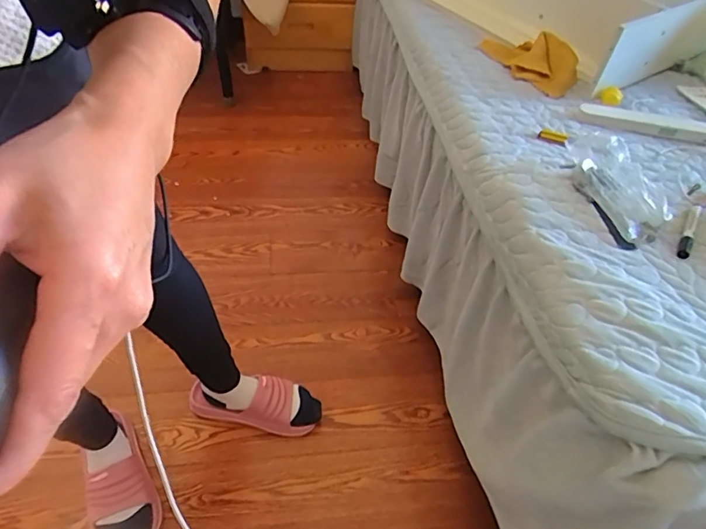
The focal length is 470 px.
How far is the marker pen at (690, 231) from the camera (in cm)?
66.5
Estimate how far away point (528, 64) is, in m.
1.002
